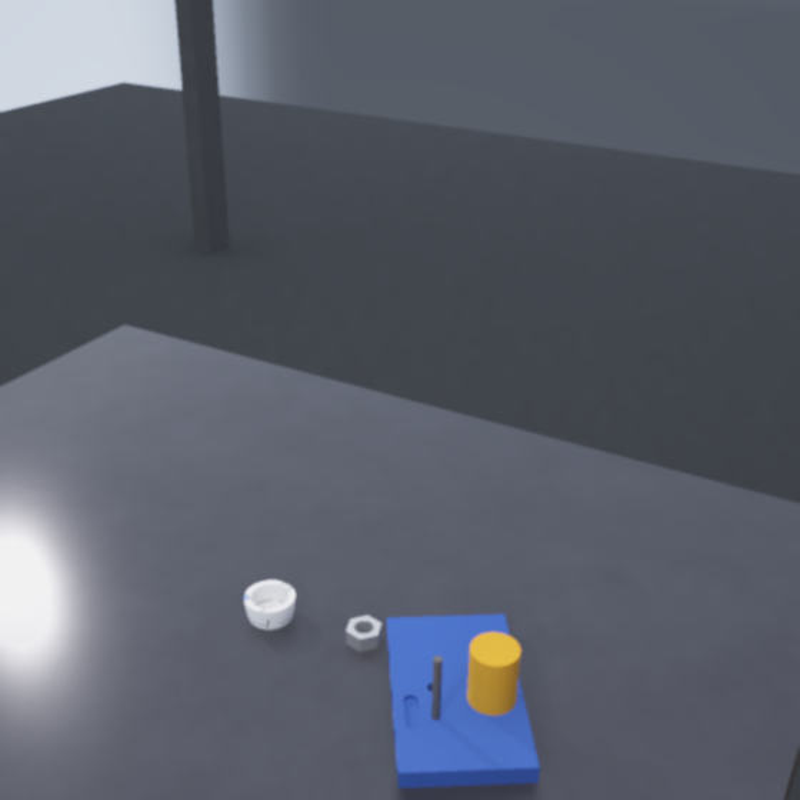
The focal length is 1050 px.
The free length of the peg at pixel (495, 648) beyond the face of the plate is 5 centimetres.
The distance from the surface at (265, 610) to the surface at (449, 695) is 17 centimetres.
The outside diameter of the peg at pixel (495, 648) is 4 centimetres.
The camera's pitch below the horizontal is 28°.
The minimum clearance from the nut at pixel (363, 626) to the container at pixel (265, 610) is 5 centimetres.
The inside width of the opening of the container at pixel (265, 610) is 3 centimetres.
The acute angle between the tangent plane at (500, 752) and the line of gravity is 90°.
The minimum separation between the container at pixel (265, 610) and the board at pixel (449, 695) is 8 centimetres.
